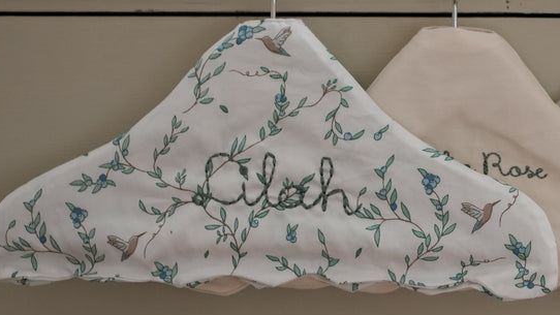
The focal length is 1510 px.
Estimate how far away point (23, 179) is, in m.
0.851
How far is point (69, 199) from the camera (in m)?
0.821
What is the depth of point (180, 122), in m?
0.818
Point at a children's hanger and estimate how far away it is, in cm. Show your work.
Position in the image: (271, 189)
Edges: (17, 189), (537, 206)
Span in pixels = √((537 - 17)² + (206 - 189)²) = 520 px
Physical span ≈ 28.2 cm
Distance = focal length · physical span / span in pixels = 1510 · 28.2 / 520 = 81.9 cm
